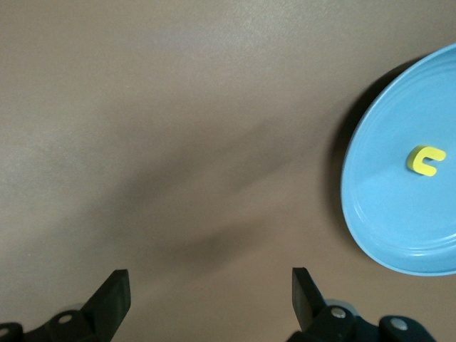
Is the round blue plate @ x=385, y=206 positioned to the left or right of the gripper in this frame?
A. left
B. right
B
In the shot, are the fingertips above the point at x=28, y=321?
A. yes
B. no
A
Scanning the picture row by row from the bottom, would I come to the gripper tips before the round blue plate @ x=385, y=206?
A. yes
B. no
A
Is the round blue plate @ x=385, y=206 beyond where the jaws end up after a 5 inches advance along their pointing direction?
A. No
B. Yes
A
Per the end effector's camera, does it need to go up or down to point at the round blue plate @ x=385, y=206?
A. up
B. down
A
